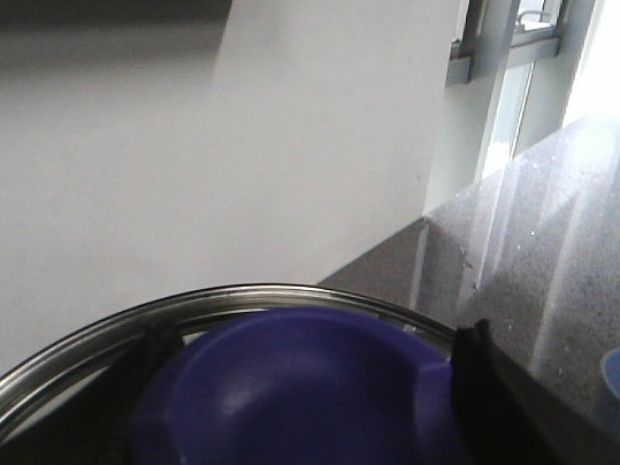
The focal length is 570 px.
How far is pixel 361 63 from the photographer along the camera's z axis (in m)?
0.535

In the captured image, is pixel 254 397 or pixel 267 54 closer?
pixel 254 397

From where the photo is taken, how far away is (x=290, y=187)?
20.26 inches

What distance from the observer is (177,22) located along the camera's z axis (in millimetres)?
352

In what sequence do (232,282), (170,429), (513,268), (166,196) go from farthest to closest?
1. (513,268)
2. (232,282)
3. (166,196)
4. (170,429)

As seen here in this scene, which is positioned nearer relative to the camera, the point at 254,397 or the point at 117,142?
the point at 254,397

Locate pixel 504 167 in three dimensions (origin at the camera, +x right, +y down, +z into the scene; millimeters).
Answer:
(345, -115, 997)

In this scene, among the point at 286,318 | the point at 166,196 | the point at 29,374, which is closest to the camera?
the point at 286,318

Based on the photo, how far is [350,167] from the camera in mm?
588

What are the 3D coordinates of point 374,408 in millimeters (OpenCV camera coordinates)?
(12, 32, 107)

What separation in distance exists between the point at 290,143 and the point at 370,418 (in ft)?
1.317

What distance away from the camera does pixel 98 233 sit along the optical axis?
0.364 m

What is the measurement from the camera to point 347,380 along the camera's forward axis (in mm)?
110

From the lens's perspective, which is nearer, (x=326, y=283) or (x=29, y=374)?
(x=29, y=374)

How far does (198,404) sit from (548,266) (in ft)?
2.237

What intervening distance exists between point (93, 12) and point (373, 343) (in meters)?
0.273

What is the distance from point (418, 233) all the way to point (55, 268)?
500mm

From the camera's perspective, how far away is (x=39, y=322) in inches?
13.93

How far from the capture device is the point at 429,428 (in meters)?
0.103

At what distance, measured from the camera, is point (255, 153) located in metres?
0.460

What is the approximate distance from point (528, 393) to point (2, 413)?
0.139 m

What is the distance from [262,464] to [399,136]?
58.8cm

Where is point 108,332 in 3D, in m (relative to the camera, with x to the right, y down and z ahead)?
(-0.061, 0.030, 0.176)
